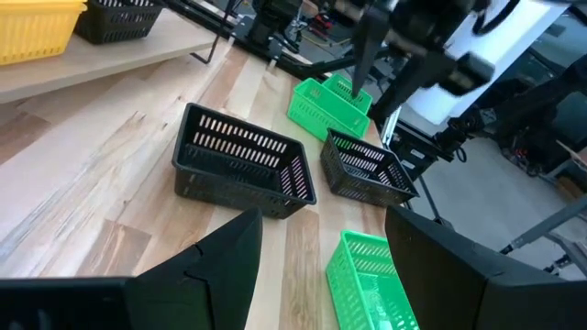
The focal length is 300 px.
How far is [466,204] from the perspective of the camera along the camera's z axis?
3.195 metres

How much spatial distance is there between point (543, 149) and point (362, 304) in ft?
18.410

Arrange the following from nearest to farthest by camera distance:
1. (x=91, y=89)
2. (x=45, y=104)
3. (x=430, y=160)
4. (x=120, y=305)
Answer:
(x=120, y=305)
(x=45, y=104)
(x=91, y=89)
(x=430, y=160)

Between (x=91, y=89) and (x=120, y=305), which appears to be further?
(x=91, y=89)

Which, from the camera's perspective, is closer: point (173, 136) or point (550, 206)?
point (173, 136)

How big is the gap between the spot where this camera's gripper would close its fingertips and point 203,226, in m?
0.220

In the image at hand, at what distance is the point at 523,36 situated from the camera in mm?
3117

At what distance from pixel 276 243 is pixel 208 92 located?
0.287 m

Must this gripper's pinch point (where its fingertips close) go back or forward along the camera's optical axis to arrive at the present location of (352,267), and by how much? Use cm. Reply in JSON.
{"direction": "forward", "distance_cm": 18.1}

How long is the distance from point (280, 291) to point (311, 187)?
11.8 centimetres

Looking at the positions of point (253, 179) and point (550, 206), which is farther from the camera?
point (550, 206)

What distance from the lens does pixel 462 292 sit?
65 millimetres

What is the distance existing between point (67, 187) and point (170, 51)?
9.84 inches

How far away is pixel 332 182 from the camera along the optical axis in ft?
1.497

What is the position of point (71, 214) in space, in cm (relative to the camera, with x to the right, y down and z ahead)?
(-18.6, 3.8, 24.3)

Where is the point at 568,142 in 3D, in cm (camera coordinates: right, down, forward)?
(389.4, -36.6, 421.3)

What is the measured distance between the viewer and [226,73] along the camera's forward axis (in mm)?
564

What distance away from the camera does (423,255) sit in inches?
3.16

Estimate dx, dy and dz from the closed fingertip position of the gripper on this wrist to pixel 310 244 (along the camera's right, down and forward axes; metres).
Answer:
(0.007, 0.073, 0.249)

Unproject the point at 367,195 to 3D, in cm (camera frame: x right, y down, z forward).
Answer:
(11.1, 4.3, 46.7)

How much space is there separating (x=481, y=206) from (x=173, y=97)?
3737 mm

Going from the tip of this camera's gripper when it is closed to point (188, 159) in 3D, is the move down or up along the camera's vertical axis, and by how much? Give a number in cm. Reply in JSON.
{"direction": "up", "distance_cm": 2.9}

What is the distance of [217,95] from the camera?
1.618 ft

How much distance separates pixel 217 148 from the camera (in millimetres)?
383

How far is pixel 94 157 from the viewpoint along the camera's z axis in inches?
11.50

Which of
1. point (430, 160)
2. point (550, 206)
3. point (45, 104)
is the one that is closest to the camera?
point (45, 104)

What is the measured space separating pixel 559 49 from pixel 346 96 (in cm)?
465.7
